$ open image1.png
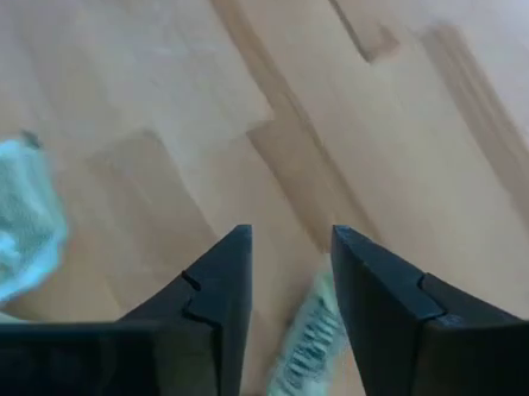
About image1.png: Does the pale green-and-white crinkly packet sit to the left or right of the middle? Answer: left
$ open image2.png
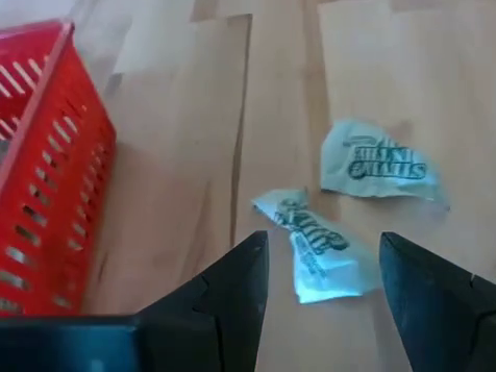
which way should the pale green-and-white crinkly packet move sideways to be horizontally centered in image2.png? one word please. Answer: left
